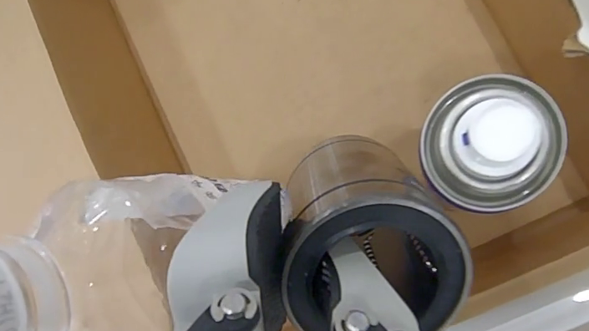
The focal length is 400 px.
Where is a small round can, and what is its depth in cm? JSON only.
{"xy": [495, 136], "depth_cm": 10.6}
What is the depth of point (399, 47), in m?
0.223
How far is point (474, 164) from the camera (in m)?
0.115
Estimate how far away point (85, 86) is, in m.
0.224
